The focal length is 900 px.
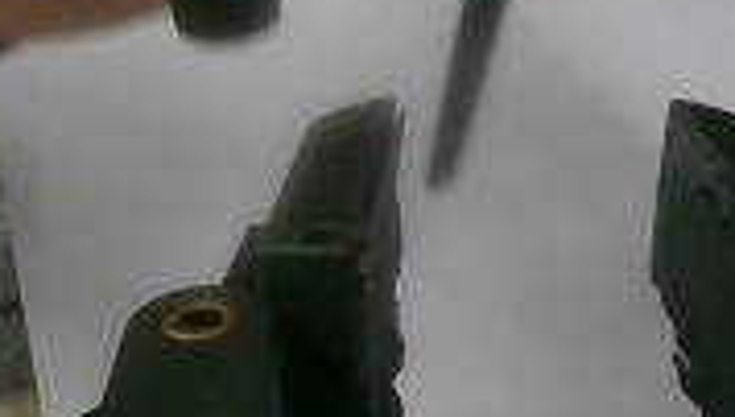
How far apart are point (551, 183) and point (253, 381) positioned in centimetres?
28.9

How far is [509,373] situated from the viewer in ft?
0.94

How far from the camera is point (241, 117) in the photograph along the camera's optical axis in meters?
0.41

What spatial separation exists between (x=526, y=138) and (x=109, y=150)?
186 mm

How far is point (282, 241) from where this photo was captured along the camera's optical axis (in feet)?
0.25

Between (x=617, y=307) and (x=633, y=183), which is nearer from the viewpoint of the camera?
(x=617, y=307)

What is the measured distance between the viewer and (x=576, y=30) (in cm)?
41.0

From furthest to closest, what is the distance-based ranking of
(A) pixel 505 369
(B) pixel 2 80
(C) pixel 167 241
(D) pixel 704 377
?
(B) pixel 2 80 → (C) pixel 167 241 → (A) pixel 505 369 → (D) pixel 704 377

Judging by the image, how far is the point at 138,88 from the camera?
0.44 m

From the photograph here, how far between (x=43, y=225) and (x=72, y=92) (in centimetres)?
9.2

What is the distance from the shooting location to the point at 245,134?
40.0 centimetres

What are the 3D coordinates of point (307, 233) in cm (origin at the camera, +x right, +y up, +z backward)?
(-0.5, -0.2, -7.7)

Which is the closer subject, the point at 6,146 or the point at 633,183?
the point at 633,183

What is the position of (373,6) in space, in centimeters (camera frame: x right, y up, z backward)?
(0.4, 10.5, -45.8)

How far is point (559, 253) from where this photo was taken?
1.042 feet

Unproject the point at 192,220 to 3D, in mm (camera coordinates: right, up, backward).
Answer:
(-69, -4, -366)

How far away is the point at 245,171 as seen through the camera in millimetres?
382

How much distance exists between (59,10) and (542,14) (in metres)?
0.27

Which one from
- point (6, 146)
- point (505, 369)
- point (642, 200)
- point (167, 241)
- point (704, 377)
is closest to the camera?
point (704, 377)

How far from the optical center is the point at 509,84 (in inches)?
15.36

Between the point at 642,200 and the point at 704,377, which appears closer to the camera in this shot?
the point at 704,377

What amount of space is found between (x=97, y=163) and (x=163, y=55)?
0.08 m

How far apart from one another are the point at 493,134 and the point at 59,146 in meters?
0.20
